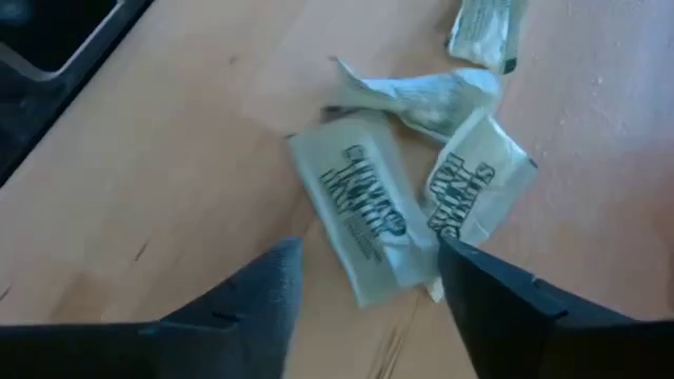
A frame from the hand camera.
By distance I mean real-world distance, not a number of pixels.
The distance from pixel (210, 191) to pixel (474, 116) is 95 millimetres.
Between pixel (268, 187) and pixel (158, 37), the distance is 72 millimetres.
Taking depth into account, pixel (175, 176) and pixel (183, 244) are 23 millimetres apart.
The distance from the camera to pixel (183, 244) is 110 millimetres.
In camera coordinates, pixel (158, 37) has a depth of 127 millimetres.
The distance between the lens and pixel (268, 187) is 116 millimetres.
